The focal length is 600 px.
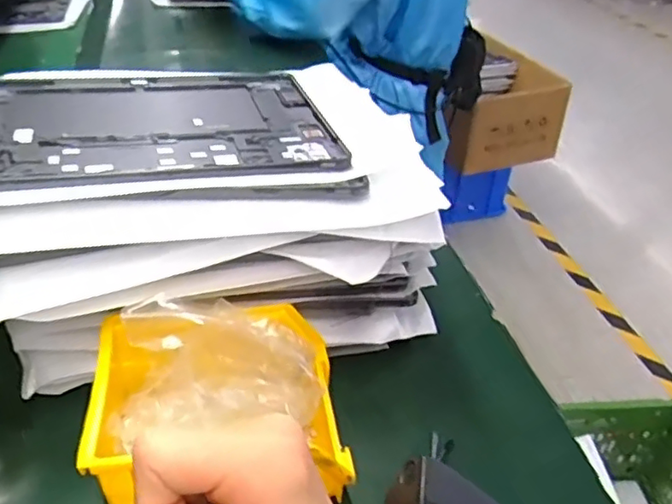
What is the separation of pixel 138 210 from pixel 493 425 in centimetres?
26.8

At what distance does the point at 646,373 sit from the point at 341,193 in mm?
1258

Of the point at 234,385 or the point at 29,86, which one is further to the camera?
the point at 29,86

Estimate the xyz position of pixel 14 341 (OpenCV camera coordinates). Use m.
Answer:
(-0.201, 0.056, 0.366)

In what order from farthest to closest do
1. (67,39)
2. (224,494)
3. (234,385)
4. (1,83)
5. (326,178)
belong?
(67,39) > (1,83) > (326,178) > (234,385) > (224,494)

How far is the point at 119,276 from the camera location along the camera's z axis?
349 mm

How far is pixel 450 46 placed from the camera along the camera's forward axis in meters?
1.125

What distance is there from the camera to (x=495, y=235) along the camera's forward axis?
1.691m

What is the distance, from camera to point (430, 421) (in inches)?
16.20

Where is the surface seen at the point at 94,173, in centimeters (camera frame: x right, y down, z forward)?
(-14.6, -4.7, 35.5)

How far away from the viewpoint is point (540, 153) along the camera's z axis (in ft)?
5.103

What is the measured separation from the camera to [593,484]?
389 millimetres

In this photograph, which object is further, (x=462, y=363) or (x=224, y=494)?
(x=462, y=363)

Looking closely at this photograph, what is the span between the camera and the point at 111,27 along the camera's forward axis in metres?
1.014

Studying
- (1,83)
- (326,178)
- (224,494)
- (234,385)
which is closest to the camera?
(224,494)

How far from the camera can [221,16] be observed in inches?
45.68

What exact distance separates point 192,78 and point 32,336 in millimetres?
245

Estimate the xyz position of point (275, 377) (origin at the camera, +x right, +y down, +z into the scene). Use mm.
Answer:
(-35, 73, 348)

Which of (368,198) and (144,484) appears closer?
(144,484)

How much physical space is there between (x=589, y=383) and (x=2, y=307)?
130.7 centimetres

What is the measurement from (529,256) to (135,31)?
1129mm

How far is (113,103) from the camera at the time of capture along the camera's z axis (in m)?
0.441

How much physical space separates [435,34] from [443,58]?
0.185 ft
